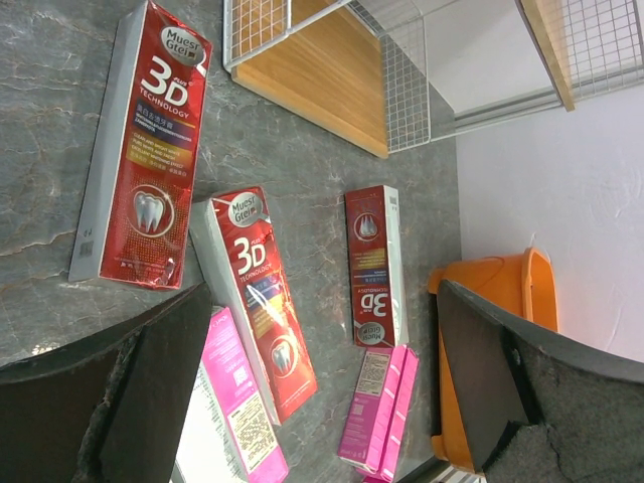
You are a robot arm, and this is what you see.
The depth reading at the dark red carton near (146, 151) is 25.8 centimeters.
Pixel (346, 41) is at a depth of 52.6 centimeters.
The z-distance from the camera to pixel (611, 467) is 6.3 centimeters.
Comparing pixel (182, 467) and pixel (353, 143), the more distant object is pixel (353, 143).
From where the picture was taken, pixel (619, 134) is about 75.7 centimeters away.
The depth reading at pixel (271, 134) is 41.1 centimeters.
